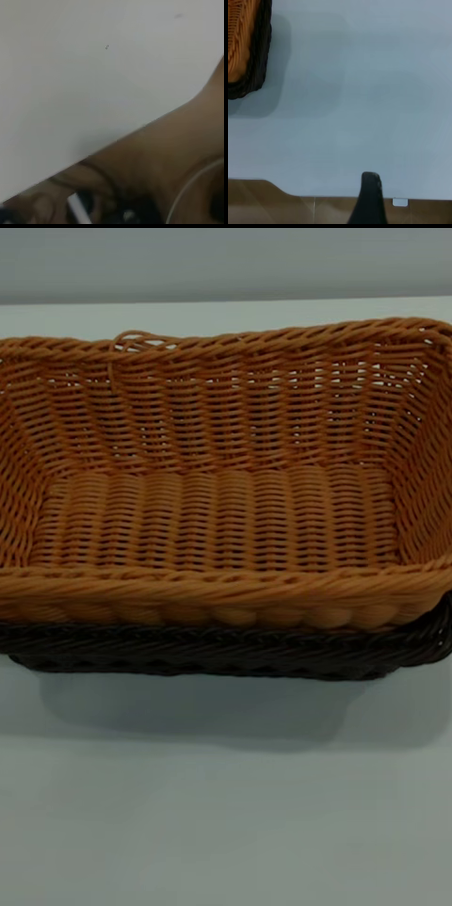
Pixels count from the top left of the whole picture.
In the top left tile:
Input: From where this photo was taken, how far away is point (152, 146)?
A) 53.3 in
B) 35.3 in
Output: A
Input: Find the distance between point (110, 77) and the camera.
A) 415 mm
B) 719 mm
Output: A
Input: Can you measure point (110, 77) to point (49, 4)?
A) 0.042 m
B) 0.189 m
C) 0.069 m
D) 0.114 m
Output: C
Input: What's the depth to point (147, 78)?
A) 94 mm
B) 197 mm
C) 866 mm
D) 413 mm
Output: D
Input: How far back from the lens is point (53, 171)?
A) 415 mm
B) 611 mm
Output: A
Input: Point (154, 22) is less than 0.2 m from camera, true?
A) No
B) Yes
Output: A
